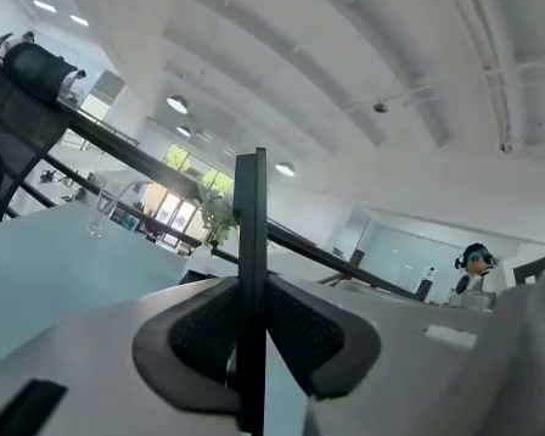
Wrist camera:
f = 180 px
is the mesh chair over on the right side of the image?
No, it's on the left.
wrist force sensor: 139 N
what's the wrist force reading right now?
The wrist force sensor reads 139 N.
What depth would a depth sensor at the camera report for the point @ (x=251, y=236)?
~0.11 m.
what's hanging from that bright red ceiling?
The ceiling is white, not red, and round lamps hang from it.
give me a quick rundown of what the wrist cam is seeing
It's a tilted view of a bright, open office with a white ceiling and hanging lamps. The black gripper fingers are in the foreground over pale work surfaces, with a green plant and windows further back. A figure with dark headgear is off to the right, and there's a dark mesh chair on the left.
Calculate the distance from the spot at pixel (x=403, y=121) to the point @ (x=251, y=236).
~3.92 m.
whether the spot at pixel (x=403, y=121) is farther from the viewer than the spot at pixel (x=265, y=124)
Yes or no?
No.
